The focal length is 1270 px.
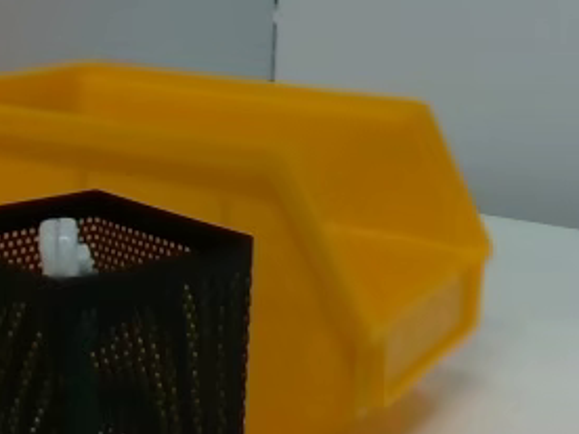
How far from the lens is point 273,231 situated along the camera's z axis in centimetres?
44.7

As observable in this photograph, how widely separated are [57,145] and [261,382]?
0.12 m

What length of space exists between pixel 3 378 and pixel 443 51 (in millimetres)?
641

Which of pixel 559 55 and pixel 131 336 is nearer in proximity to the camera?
pixel 131 336

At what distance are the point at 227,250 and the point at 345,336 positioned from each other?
3.99 inches

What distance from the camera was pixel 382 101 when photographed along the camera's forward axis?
0.56 metres

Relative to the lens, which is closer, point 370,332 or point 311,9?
point 370,332

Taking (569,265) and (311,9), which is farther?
(311,9)

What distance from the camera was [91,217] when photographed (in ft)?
1.33

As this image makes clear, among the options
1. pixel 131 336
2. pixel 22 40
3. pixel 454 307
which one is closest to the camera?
pixel 131 336

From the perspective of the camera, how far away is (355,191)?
22.41 inches

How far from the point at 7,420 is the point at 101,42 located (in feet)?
1.44

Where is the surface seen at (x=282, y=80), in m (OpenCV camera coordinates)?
(-0.005, -0.102, 0.953)

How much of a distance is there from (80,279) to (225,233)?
63 mm

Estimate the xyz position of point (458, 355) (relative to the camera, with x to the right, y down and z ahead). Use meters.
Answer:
(0.078, 0.064, 0.602)

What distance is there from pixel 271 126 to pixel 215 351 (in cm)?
23.4

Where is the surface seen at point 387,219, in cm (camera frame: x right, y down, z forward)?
(4.3, 0.1, 56.6)

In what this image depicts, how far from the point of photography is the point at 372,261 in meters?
0.57

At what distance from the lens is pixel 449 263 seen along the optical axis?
53.4cm

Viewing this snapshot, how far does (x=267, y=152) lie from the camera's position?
1.432 ft

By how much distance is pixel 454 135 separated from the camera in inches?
36.90

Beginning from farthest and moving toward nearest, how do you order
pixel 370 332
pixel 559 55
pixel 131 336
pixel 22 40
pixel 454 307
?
pixel 559 55 > pixel 22 40 > pixel 454 307 > pixel 370 332 > pixel 131 336

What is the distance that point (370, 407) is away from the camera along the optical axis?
0.46 m
